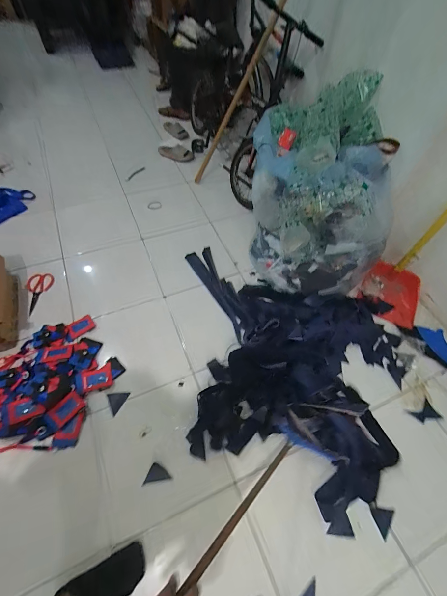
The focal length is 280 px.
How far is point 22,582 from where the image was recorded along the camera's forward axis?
0.757m

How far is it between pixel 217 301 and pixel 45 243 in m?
0.928

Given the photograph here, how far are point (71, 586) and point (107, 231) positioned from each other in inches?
55.57

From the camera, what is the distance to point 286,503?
2.946 ft

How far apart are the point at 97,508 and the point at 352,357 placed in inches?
42.26

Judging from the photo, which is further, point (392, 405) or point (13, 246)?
point (13, 246)

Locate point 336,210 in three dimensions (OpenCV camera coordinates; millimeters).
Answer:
(420, -327, 1031)

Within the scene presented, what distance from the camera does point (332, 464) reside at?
951 mm

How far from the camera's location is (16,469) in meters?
0.895

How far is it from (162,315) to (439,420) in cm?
117.6

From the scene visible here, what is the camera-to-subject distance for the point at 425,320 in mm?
1296

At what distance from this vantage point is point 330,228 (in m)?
1.075

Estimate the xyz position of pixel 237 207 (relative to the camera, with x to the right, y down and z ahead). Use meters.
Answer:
(0.078, -0.517, 1.587)

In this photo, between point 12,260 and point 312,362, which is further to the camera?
point 12,260

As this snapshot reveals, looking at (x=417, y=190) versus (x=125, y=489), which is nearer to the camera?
(x=125, y=489)

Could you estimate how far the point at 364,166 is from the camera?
1160 millimetres

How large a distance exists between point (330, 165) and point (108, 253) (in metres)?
1.140

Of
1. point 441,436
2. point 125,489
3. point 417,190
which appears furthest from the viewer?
point 417,190

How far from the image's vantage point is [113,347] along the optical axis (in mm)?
1143

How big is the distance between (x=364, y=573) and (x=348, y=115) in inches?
61.99

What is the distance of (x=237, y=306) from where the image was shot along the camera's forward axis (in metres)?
1.329

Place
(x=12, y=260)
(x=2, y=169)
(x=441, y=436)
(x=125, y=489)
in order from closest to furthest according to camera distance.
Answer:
(x=125, y=489)
(x=441, y=436)
(x=12, y=260)
(x=2, y=169)

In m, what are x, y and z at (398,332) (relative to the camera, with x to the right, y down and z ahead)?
(0.792, 0.154, 1.251)
